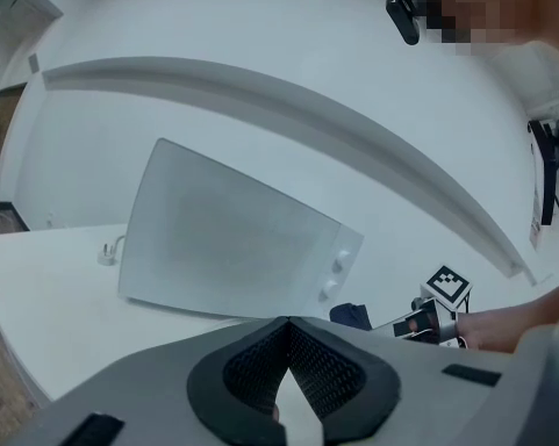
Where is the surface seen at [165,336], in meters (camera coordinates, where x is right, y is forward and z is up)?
(-0.174, 0.209, -0.168)

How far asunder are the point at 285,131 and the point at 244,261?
705mm

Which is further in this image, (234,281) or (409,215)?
(409,215)

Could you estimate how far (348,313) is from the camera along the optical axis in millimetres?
257

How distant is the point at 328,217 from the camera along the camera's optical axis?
1.137ft

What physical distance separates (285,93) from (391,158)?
1.994 ft

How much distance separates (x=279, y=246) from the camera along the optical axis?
31.3 cm

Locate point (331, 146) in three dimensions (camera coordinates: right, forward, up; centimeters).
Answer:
(24.7, 78.4, 36.7)

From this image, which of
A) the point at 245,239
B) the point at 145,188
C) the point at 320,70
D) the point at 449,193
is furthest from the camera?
the point at 449,193

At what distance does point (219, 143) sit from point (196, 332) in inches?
31.30

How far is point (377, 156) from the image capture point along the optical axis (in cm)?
78.4

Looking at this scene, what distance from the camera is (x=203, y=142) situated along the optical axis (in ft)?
2.578

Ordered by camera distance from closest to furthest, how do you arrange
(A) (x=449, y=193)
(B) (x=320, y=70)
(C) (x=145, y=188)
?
(C) (x=145, y=188)
(B) (x=320, y=70)
(A) (x=449, y=193)

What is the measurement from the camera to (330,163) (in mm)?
788

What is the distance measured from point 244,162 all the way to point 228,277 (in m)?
0.633

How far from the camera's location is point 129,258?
0.697 feet

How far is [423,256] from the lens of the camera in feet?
2.645

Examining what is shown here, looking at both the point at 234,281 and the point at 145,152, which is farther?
the point at 145,152

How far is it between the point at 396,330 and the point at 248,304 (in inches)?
10.16

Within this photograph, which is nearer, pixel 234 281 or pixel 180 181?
pixel 180 181

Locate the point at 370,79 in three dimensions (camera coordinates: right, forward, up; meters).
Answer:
(0.393, 0.603, 0.645)

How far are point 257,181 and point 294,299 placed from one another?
25.1 cm

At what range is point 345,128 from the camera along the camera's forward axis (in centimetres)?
75.9
